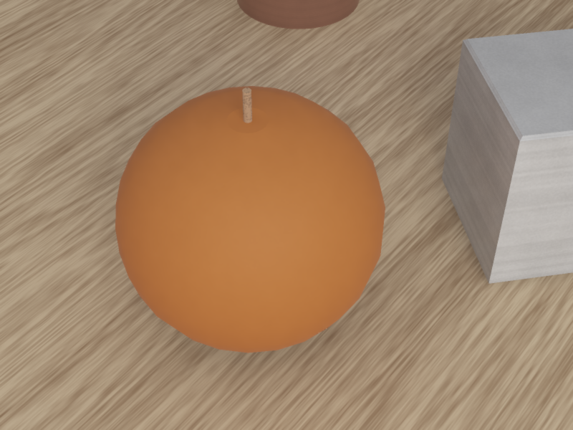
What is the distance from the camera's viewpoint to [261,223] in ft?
0.829

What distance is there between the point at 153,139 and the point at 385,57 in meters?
0.179

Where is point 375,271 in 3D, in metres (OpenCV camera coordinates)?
(0.031, 0.019, 0.329)

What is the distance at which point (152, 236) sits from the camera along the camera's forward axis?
0.261m

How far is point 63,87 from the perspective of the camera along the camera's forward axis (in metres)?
0.407

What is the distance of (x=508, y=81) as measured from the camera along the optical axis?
0.301 metres

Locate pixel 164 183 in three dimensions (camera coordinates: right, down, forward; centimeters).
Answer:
(-3.4, -0.9, 26.1)

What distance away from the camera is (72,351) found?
303 mm

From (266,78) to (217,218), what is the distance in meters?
0.170

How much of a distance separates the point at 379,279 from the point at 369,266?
1.98 inches

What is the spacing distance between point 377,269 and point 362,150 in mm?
63

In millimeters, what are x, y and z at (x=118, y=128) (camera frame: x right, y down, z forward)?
(-68, -35, 386)

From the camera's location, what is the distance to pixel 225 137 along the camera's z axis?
0.262 m

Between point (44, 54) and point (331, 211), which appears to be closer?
point (331, 211)

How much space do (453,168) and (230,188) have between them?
4.72 inches

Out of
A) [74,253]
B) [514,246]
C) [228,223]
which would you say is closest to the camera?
[228,223]

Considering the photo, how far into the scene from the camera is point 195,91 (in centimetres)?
40.5

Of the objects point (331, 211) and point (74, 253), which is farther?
point (74, 253)

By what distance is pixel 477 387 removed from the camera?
29.3 centimetres

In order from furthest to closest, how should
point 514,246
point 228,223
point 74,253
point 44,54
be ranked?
point 44,54, point 74,253, point 514,246, point 228,223

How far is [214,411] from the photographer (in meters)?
0.286

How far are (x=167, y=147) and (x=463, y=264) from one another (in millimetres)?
121

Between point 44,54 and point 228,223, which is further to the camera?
point 44,54
